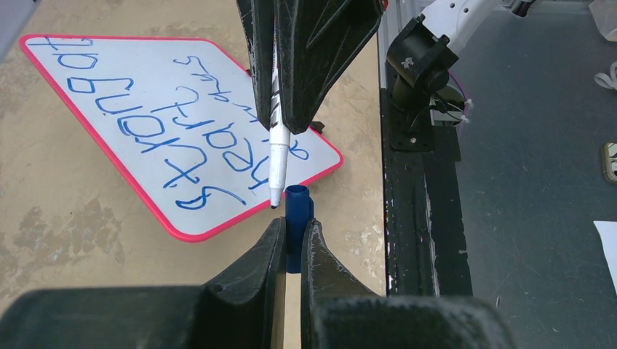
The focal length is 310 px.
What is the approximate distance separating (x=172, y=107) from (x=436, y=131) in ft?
1.32

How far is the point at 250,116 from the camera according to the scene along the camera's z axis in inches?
17.57

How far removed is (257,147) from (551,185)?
0.45 metres

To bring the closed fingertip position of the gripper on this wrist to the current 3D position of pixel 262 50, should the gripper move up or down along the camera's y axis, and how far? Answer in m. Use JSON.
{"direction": "up", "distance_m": 0.082}

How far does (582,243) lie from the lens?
442mm

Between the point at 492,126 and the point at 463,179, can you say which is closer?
the point at 463,179

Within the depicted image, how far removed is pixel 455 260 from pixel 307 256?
394mm

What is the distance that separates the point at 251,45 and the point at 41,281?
1.564 feet

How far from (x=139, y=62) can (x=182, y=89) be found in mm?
72

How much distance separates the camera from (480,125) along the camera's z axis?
526 mm

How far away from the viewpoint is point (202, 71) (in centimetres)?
47.8

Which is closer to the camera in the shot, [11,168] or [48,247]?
[48,247]

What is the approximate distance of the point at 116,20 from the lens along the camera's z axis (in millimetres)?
629

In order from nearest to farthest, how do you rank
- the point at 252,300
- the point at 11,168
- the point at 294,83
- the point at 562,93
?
the point at 252,300 < the point at 294,83 < the point at 11,168 < the point at 562,93

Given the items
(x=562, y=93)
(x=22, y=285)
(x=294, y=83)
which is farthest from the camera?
(x=562, y=93)

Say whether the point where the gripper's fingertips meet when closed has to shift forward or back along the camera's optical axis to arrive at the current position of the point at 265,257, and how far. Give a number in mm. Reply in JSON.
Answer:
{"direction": "back", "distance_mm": 51}

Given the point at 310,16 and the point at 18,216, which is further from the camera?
the point at 18,216

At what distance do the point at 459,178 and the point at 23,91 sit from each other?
759mm

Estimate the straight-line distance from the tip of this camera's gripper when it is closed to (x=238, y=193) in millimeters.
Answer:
199

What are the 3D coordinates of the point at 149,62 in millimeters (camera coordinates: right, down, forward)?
(-231, -161, 437)

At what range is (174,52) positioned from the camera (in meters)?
0.48

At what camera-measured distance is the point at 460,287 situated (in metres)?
0.41

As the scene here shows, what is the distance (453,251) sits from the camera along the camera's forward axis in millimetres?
435

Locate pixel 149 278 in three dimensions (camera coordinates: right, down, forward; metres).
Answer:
(-0.221, 0.137, 0.419)

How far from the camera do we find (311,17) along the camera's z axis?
0.14 m

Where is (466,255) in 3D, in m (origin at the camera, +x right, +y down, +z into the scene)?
(0.212, 0.109, 0.433)

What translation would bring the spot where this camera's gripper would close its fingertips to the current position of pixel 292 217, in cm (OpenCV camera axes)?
(-0.1, -0.7, -1.2)
